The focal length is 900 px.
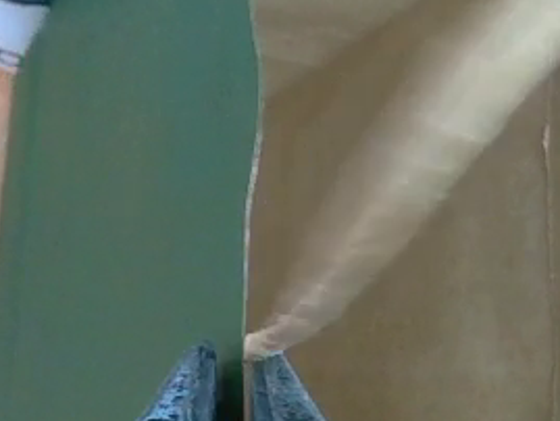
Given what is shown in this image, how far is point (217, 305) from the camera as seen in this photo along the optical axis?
15.2cm

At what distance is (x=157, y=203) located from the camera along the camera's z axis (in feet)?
0.63

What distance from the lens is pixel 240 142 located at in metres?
0.15

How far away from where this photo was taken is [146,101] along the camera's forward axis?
0.701 feet
